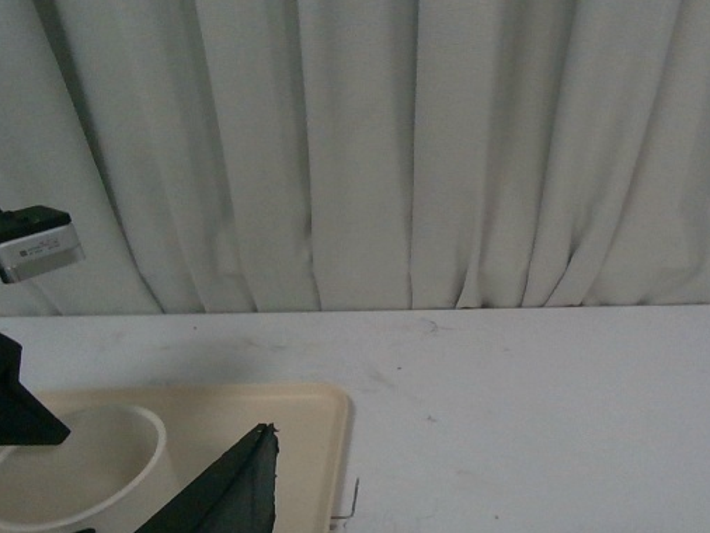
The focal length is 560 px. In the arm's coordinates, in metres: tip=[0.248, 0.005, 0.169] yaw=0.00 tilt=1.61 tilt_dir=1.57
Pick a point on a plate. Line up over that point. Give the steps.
Plate: at (303, 519)
Spot straight below the gripper: below the picture
Error right in the picture ≈ -0.107 m
Error up in the picture ≈ 0.194 m
Picture right, in the arm's axes = (cos(yaw), sin(yaw)) = (cos(0.00), sin(0.00)) = (1.000, 0.000)
Picture up, in the arm's axes = (-sin(yaw), cos(yaw)) = (0.000, 1.000)
Move = error right × picture right + error up × picture up = -0.107 × (1.000, 0.000) + 0.194 × (0.000, 1.000) = (-0.107, 0.194) m
Goal = tip + move = (0.248, 0.005) + (-0.107, 0.194) = (0.141, 0.199) m
Length of the move = √((-0.107)² + 0.194²) = 0.222 m
Lined up before moving (within 0.02 m)? 0.222 ≥ 0.02, so no
